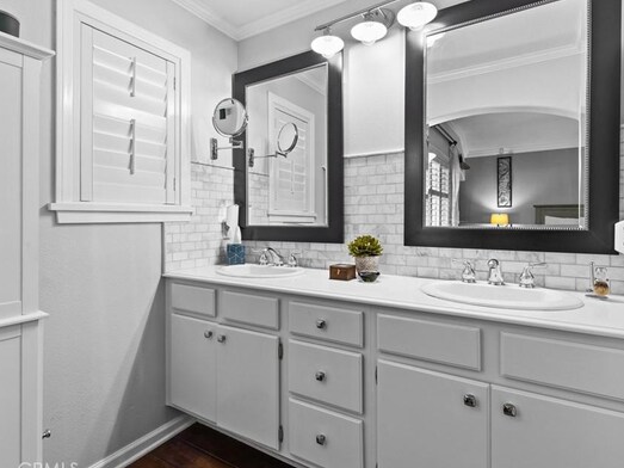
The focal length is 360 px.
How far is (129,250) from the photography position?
6.59ft

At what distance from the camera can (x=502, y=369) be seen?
126cm

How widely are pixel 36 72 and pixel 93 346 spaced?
51.5 inches

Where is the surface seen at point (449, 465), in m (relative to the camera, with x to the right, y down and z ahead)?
(0.50, 0.85, 1.36)

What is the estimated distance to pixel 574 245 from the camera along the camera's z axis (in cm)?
165

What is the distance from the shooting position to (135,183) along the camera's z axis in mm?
2015

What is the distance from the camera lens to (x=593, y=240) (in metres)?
1.61

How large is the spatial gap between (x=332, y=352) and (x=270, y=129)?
5.39 feet

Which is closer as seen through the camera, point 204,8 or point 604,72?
point 604,72

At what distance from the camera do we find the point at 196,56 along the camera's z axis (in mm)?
2387

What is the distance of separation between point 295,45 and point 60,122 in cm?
153

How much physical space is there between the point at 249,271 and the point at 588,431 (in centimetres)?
181

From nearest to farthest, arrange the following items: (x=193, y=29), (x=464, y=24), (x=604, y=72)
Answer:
(x=604, y=72) → (x=464, y=24) → (x=193, y=29)

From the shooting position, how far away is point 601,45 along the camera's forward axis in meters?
1.57

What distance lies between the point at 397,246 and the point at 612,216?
971mm

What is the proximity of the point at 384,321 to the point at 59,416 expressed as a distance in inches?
62.7

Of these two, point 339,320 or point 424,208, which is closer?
point 339,320

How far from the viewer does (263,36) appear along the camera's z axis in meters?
2.59

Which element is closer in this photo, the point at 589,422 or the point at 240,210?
the point at 589,422

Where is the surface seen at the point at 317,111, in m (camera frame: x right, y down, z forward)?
(0.04, -0.81, 2.36)

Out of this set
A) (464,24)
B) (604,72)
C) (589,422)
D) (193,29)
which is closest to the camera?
(589,422)

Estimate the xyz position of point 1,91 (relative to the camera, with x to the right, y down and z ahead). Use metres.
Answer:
(-1.04, -0.48, 1.18)

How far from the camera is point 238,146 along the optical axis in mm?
2451
